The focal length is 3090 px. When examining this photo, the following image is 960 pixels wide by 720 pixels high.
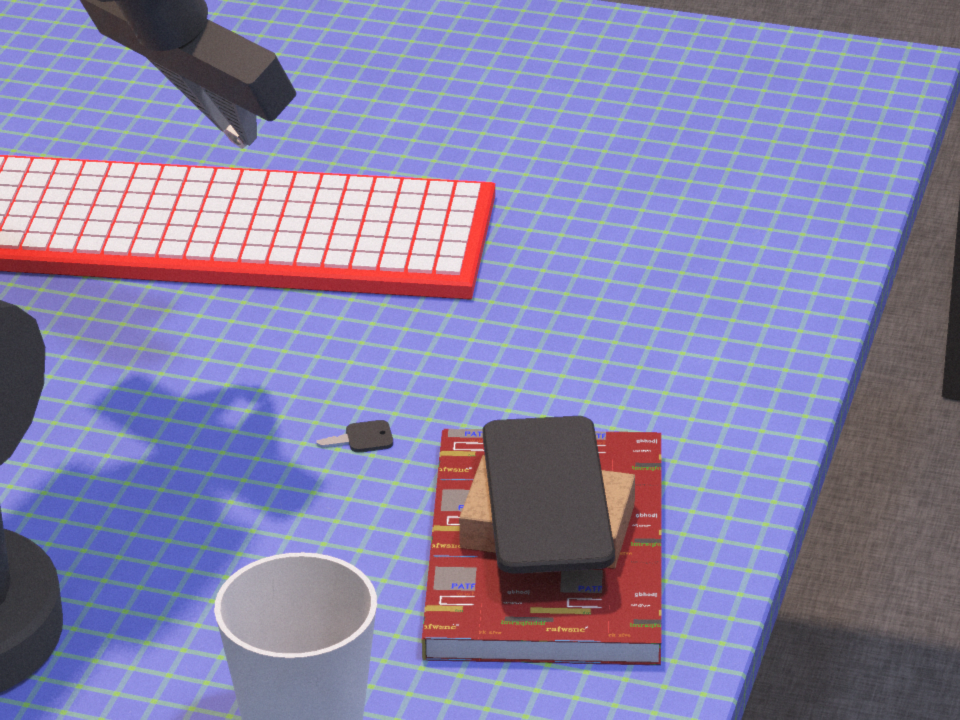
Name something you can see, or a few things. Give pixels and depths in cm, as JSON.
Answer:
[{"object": "key", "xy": [362, 437], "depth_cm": 194.7}]

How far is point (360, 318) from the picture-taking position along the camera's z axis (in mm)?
2059

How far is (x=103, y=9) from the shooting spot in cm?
185.7

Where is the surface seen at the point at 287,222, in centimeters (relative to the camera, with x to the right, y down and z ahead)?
(-13.2, -9.5, 212.5)

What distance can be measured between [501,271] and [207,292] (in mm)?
200

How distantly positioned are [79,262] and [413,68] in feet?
1.165

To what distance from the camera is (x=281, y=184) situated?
2165 mm

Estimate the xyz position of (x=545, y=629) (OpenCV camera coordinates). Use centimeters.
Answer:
(3.8, 15.5, 177.2)

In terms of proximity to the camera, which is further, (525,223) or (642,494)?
(525,223)

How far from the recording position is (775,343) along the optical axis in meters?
2.029

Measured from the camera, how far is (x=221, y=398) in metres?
1.988

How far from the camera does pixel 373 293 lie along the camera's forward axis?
2.083 meters

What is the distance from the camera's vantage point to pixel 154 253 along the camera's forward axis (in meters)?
2.097

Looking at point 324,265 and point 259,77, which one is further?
point 324,265

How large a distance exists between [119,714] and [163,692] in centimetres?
3.0

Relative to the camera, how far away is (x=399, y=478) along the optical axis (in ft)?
6.289

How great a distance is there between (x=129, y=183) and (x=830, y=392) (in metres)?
0.529

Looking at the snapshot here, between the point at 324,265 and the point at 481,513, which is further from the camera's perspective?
the point at 324,265
